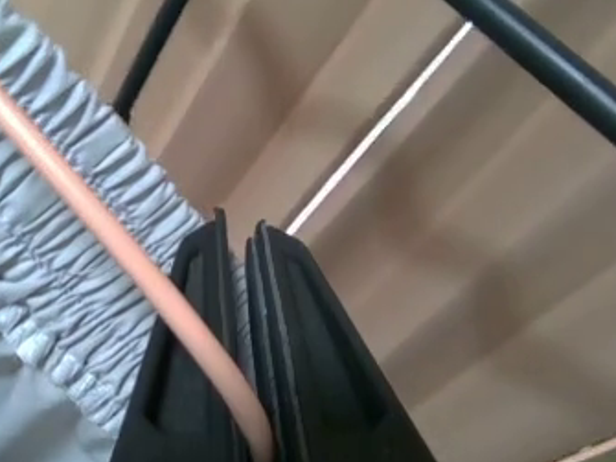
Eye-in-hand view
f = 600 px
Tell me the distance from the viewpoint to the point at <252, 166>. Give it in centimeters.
~75.5 cm.

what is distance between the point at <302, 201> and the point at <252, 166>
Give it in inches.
~3.1 in.

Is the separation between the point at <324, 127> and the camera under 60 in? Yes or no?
Yes.

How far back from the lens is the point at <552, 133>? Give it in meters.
~0.631 m.

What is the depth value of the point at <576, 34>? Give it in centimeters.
~58.8 cm.

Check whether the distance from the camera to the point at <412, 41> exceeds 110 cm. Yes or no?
No.

